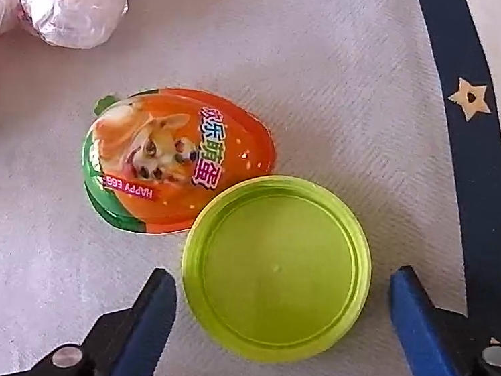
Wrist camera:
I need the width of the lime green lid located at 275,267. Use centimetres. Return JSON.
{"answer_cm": 5.7}
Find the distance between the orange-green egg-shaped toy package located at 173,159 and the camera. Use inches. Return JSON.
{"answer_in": 4.7}
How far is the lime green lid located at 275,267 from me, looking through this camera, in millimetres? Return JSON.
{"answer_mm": 124}
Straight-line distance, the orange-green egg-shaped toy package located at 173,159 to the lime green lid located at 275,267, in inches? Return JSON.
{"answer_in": 1.8}
